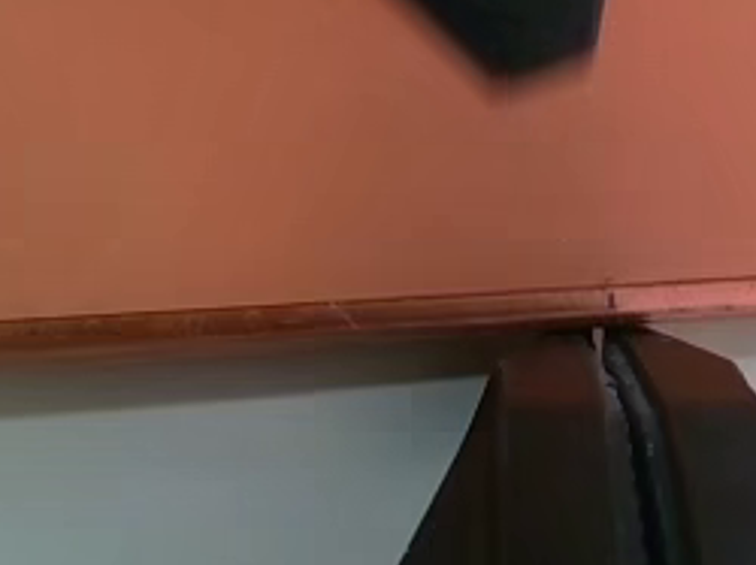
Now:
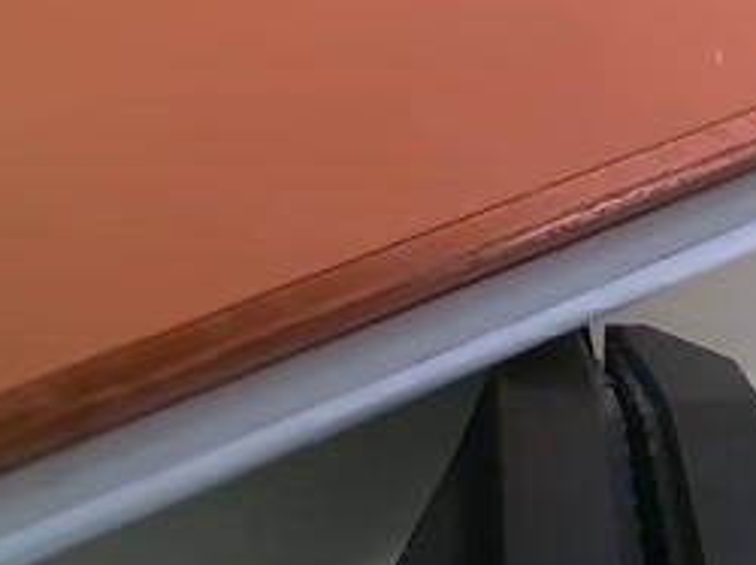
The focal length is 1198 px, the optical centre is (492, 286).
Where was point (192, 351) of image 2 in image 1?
moved
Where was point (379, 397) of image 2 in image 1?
moved
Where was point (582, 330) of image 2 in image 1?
on the gripper
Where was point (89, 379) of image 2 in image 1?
moved
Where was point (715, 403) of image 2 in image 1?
on the gripper
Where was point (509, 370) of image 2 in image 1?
on the gripper
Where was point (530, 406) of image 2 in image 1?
on the gripper
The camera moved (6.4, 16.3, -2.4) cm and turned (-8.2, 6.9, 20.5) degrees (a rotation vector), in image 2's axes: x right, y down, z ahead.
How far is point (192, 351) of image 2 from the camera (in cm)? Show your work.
Match in image 1: it moved, so can't triangulate
Estimated depth ≈ 7.7 cm
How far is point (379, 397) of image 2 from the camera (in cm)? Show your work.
Match in image 1: it moved, so can't triangulate
Estimated depth ≈ 8.0 cm
